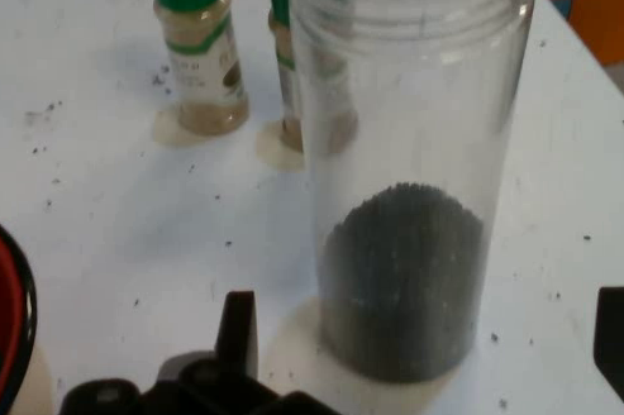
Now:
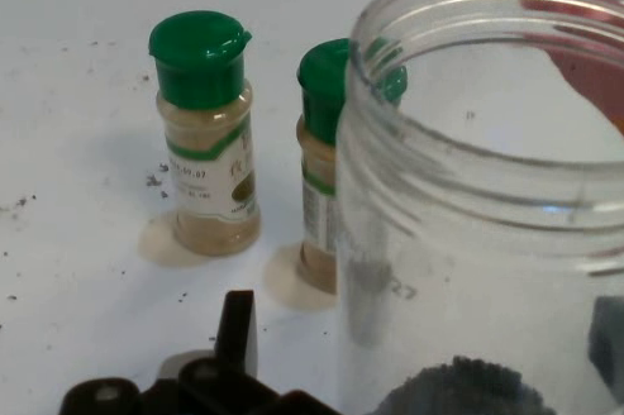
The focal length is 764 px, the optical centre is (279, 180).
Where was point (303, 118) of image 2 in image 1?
[272, 10]
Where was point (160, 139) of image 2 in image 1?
[160, 44]
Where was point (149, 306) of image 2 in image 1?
[166, 178]
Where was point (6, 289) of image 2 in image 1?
[50, 175]
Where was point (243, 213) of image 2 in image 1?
[233, 97]
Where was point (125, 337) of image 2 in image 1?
[149, 202]
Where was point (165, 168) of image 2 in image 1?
[166, 69]
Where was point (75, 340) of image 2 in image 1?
[110, 208]
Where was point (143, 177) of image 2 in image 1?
[149, 78]
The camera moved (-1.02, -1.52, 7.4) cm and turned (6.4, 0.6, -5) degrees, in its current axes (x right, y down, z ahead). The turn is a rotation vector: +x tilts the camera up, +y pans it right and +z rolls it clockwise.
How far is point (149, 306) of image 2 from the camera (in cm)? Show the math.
Match in image 1: (166, 178)
Lens distortion: small
With the camera's turn undone = (166, 178) rotated by (-6.4, -0.6, 5) degrees = (154, 253)
Parallax in y = 253 − 306 = -53 px
Pixels from centre = 253 − 180 = 73 px
Depth = (focal length × move down − pixels from centre × move ahead) ÷ parallax = (764 × (-1.52) − 73 × 7.4) ÷ (-53) = (-1161.28 − 540.2) ÷ (-53) = -1701.48 ÷ (-53) = 32.1 cm
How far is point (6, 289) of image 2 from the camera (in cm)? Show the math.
Match in image 1: (50, 175)
Lens distortion: small
With the camera's turn undone = (50, 175) rotated by (-6.4, -0.6, 5) degrees = (38, 240)
Parallax in y = 240 − 289 = -49 px
Pixels from centre = 240 − 180 = 60 px
Depth = (focal length × move down − pixels from centre × move ahead) ÷ parallax = (764 × (-1.52) − 60 × 7.4) ÷ (-49) = (-1161.28 − 444) ÷ (-49) = -1605.28 ÷ (-49) = 32.8 cm
